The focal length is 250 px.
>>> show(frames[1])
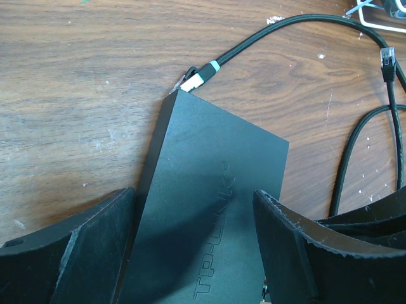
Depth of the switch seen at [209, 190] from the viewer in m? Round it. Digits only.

0.15

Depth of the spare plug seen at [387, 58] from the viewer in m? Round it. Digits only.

0.29

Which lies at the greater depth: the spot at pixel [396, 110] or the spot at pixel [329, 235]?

spot at pixel [396, 110]

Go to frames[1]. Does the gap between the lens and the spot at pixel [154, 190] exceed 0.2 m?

No

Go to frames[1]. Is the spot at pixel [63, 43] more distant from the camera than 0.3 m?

No

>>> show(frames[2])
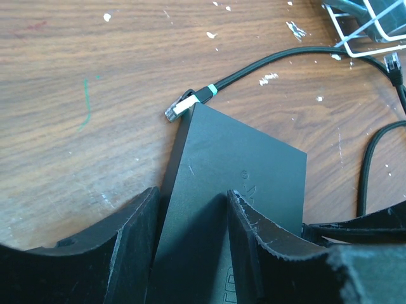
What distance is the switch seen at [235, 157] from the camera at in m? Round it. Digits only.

0.16

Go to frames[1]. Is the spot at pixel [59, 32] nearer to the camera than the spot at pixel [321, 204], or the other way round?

spot at pixel [59, 32]

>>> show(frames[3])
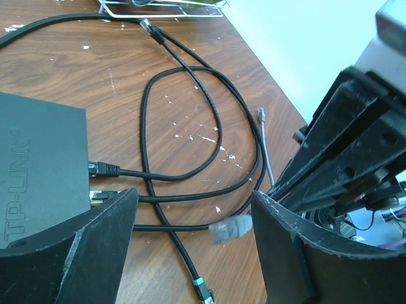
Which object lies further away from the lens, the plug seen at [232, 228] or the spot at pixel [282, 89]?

spot at pixel [282, 89]

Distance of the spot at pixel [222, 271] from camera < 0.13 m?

No

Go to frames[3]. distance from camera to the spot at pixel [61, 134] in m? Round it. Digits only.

0.21

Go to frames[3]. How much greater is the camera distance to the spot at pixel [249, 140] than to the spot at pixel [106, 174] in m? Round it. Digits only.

0.23

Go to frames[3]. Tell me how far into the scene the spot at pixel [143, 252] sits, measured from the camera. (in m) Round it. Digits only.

0.24

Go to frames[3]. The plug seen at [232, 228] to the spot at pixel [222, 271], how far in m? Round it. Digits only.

0.16

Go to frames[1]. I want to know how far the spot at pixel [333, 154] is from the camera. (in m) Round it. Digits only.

0.26

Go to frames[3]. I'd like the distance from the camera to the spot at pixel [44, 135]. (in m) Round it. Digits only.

0.20

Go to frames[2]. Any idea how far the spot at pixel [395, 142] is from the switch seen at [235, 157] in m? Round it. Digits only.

0.27

